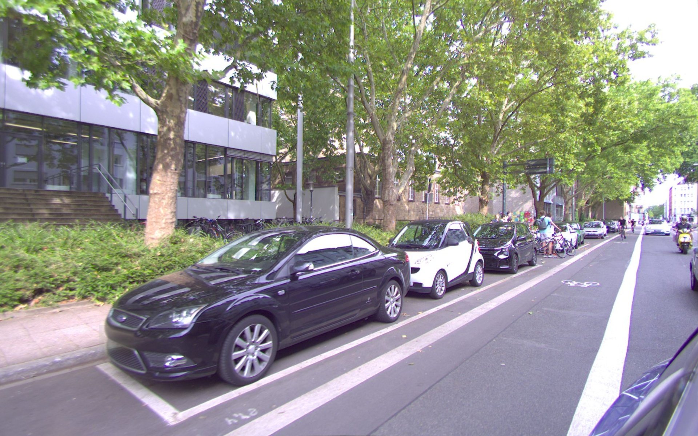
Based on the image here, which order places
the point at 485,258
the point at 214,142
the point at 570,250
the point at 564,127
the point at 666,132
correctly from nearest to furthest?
1. the point at 485,258
2. the point at 570,250
3. the point at 214,142
4. the point at 564,127
5. the point at 666,132

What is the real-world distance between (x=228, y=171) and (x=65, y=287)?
21691 mm

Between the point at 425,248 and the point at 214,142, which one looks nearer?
the point at 425,248

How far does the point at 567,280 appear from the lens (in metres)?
8.98

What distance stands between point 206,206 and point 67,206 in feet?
31.0

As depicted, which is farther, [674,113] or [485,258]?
[674,113]

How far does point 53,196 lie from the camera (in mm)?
12108

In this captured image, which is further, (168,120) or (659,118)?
(659,118)

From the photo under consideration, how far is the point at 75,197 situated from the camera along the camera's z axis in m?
12.6

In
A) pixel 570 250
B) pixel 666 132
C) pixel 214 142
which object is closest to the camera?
pixel 570 250

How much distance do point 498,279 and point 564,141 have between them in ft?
75.3

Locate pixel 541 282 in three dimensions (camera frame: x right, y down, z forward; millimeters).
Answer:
(4728, 1591, 8640)

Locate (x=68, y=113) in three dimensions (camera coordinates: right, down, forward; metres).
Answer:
(-12.22, -4.27, 15.98)

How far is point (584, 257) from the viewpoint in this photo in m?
14.4

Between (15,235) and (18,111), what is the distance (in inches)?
500

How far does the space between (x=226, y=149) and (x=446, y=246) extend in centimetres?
1802

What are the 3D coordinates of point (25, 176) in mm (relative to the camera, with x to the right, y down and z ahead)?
(-18820, -2110, 21297)

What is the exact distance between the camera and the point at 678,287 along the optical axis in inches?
311

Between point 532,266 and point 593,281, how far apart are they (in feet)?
9.63

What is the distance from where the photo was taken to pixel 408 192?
43887mm

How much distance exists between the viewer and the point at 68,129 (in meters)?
21.2

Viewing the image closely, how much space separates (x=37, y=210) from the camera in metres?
11.0

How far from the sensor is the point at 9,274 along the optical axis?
17.4ft
